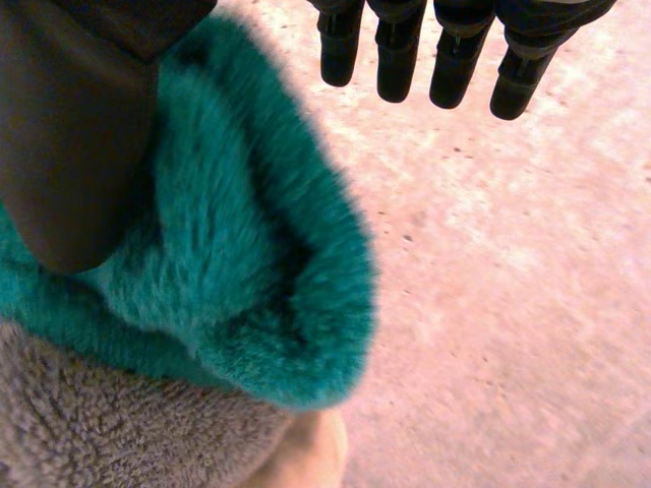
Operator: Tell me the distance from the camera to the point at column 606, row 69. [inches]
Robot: 21.8 in
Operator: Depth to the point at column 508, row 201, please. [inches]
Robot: 22.8 in
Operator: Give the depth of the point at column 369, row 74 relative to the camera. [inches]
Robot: 21.9 in
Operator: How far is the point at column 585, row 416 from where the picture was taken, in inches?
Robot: 24.6 in
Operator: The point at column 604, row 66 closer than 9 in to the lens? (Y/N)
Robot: N
